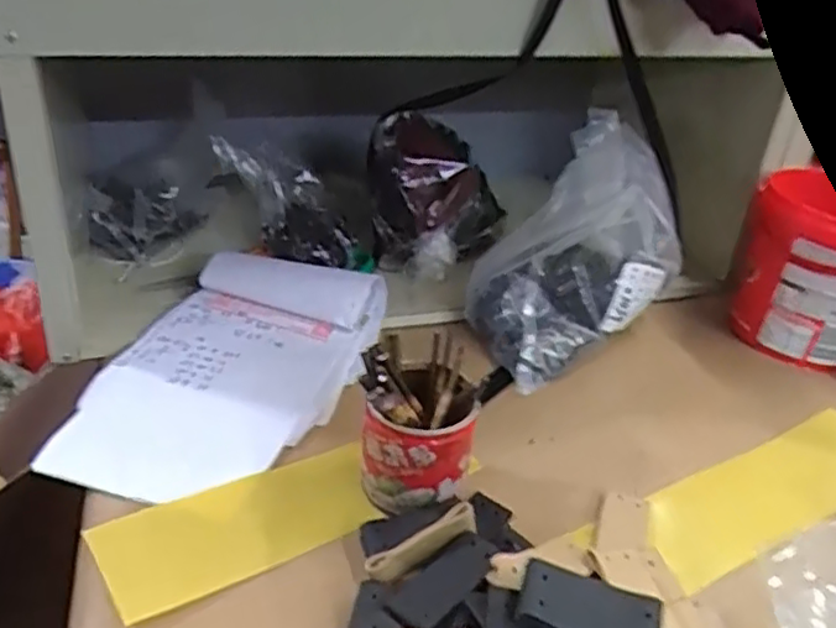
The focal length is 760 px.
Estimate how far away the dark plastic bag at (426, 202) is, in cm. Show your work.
Edge pixels: (431, 118), (431, 276)
Real size ≈ 13.8 cm
Apparent size = 276 - 118 = 158 px
Depth = focal length * real size / apparent size = 760 * 13.8 / 158 = 66.4 cm
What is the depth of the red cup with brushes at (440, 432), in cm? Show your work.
Edge pixels: (435, 332), (435, 502)
Real size ≈ 10.0 cm
Apparent size = 502 - 332 = 170 px
Depth = focal length * real size / apparent size = 760 * 10.0 / 170 = 44.7 cm
